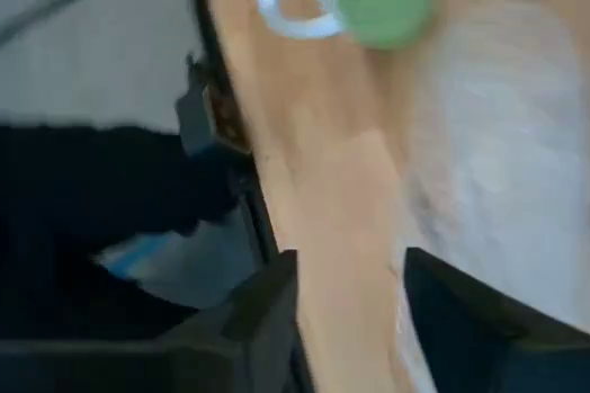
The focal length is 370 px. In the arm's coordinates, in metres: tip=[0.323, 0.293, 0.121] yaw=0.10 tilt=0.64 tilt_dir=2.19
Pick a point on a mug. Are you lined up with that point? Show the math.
Mug: at (383, 23)
Where the gripper would land if it went straight down: (412, 269)
Offset right in the picture ≈ -0.007 m
Offset up in the picture ≈ 0.150 m
Picture right, in the arm's axes = (cos(yaw), sin(yaw)) = (cos(0.10), sin(0.10)) = (0.995, 0.100)
Picture up, in the arm's axes = (-sin(yaw), cos(yaw)) = (-0.100, 0.995)
Move = offset right * picture right + offset up * picture up = -0.007 * (0.995, 0.100) + 0.150 * (-0.100, 0.995) = (-0.022, 0.149) m
New position = tip + move = (0.323, 0.293) + (-0.022, 0.149) = (0.301, 0.442) m
Distance to move = sqrt((-0.022)^2 + 0.149^2) = 0.151 m
Lined up (within 0.02 m)? 0.151 >= 0.02, so no
